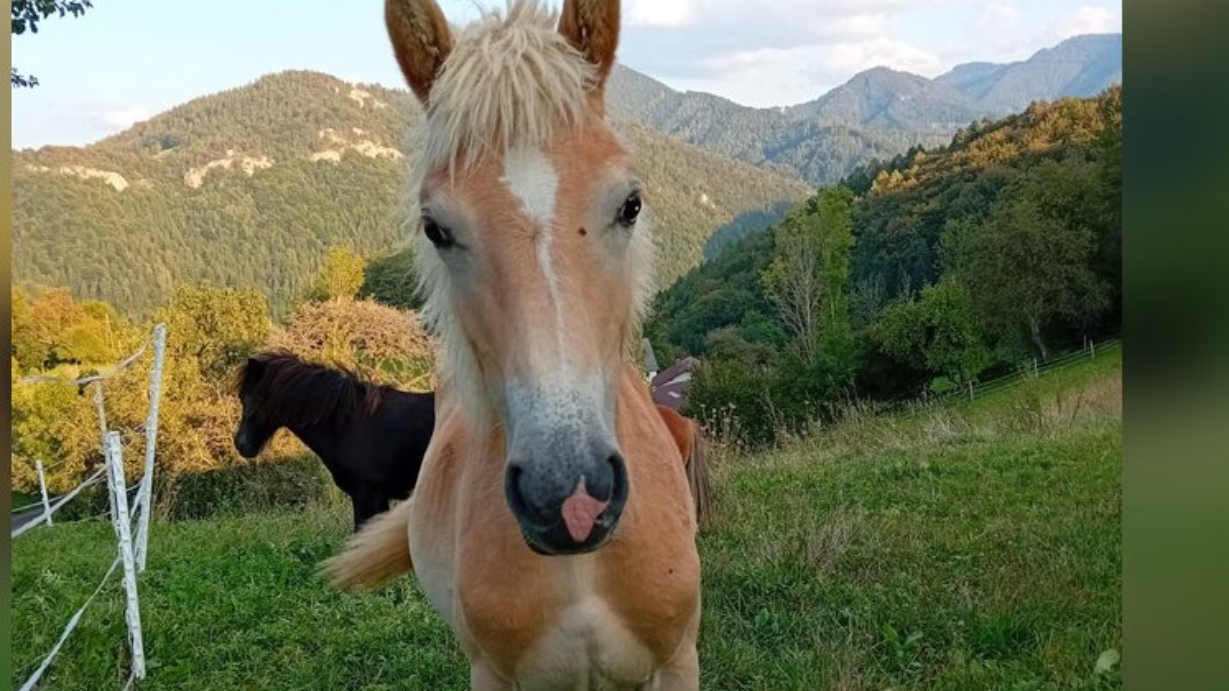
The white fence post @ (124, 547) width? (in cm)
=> 5.1 cm
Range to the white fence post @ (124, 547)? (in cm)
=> 461.3 cm
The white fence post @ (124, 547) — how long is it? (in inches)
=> 41.3 in
